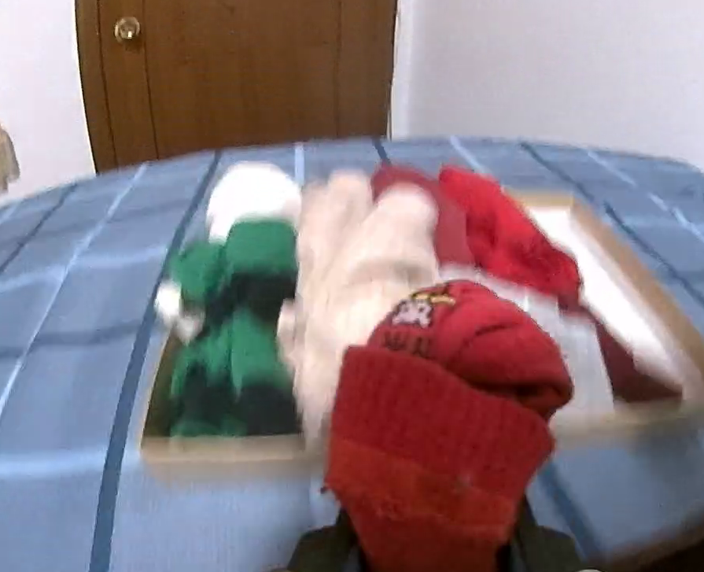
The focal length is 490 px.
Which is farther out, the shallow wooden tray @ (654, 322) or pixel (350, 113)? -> In this photo, of the shallow wooden tray @ (654, 322) and pixel (350, 113), the more distant one is pixel (350, 113).
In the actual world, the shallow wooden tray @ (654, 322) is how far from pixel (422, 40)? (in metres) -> Straight-line distance, the shallow wooden tray @ (654, 322) to pixel (422, 40): 1.332 meters.
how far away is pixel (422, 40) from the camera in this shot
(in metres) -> From the lens, pixel (422, 40) is about 1.355 meters away.
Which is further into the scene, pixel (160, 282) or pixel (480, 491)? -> Comparing how far pixel (160, 282) and pixel (480, 491) are from the camera, the farther is pixel (160, 282).
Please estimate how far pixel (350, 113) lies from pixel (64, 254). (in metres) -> Pixel (350, 113) and pixel (64, 254) are 1.180 meters apart.
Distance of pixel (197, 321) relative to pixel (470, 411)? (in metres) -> The Euclidean distance from pixel (470, 411) to pixel (197, 321) measures 0.190 meters.
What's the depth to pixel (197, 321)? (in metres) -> Along the camera's viewing axis, pixel (197, 321) is 0.243 meters out.
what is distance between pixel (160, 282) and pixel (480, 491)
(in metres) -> From pixel (160, 282) to pixel (480, 491) it is 0.313 meters.
